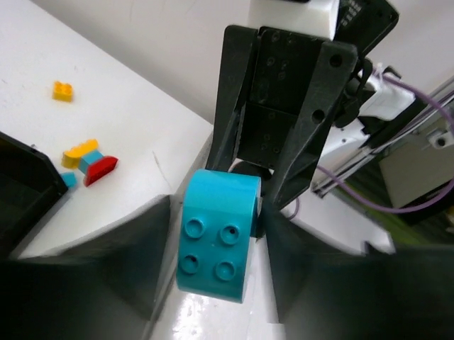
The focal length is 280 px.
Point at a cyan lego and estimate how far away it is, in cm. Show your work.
Position in the image: (221, 200)
Edges: (206, 295), (225, 173)
Apparent span = √((225 - 206)² + (295 - 173)²) = 123 px
Actual span ≈ 5.6 cm
Depth = focal length × actual span / apparent span = 280 × 5.6 / 123 = 12.7 cm
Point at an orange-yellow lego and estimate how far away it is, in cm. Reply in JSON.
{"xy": [62, 90], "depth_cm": 53.2}
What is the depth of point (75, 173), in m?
0.462
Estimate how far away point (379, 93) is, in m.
0.370
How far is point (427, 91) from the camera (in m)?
0.607
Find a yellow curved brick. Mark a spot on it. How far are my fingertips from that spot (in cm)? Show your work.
Where the fingertips would meet: at (215, 203), depth ≈ 14.9 cm
Yellow curved brick: at (72, 156), depth ≈ 44.4 cm
Forward = object depth - fingertip depth = 44.4 - 14.9 = 29.5 cm
Right of the fingertips ≈ -24.3 cm
Down from the fingertips ≈ -4.3 cm
Distance = √(forward² + right² + down²) = √(29.5² + (-24.3)² + (-4.3)²) = 38.5 cm
